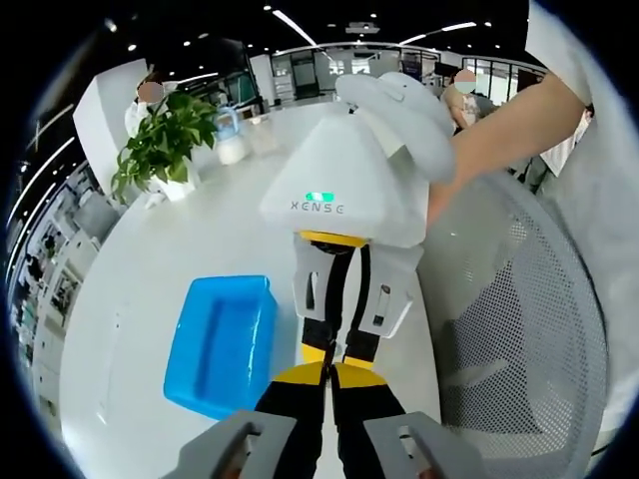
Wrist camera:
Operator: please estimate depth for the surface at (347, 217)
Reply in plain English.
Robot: Estimated at 2.5in.
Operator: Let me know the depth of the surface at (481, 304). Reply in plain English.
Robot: Depth: 7.6in.
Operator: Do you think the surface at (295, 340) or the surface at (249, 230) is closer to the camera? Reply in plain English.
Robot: The surface at (295, 340) is closest.
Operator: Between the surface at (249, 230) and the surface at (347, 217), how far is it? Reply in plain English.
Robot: I'd say 14.1in.
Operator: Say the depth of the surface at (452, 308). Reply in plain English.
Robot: Estimated at 9.1in.
